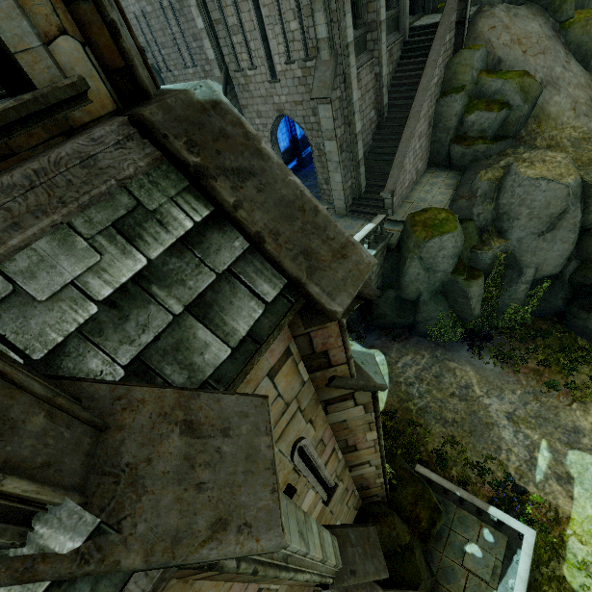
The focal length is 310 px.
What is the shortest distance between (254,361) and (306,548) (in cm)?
279

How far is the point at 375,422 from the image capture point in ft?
19.2

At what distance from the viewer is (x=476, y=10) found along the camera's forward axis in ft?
53.0

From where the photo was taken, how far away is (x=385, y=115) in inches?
647

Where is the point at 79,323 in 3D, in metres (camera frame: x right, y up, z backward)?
(-1.52, -0.19, -2.15)

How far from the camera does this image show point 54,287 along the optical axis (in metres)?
2.11

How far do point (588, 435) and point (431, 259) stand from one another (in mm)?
9611

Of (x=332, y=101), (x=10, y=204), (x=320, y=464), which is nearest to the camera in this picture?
(x=10, y=204)

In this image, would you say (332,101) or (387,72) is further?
(387,72)

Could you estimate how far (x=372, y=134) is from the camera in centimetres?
1658

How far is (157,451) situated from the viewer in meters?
1.75

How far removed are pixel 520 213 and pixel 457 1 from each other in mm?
11086

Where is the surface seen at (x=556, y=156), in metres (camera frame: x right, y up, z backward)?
(10.56, 5.66, -12.43)

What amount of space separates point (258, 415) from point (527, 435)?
52.8ft

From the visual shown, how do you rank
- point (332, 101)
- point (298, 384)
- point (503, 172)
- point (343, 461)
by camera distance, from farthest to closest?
point (503, 172)
point (332, 101)
point (343, 461)
point (298, 384)

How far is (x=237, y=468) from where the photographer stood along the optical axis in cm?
188

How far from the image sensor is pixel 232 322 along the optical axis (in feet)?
8.64

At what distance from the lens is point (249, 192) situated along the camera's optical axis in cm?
277

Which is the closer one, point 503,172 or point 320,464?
point 320,464

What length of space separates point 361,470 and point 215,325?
721 centimetres

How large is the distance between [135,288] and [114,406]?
92 centimetres

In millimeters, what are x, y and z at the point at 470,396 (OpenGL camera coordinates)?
(8445, -4834, -15034)

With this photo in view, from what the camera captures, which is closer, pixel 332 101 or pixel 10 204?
pixel 10 204
